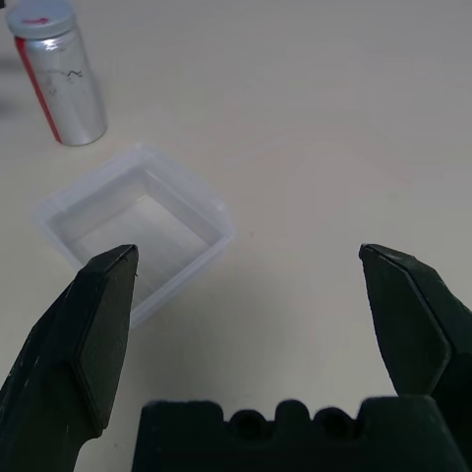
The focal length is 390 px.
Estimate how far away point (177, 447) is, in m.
0.056
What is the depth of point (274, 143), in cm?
39.1
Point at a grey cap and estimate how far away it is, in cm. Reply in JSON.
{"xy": [41, 19], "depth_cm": 30.0}
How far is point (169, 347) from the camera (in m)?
0.261
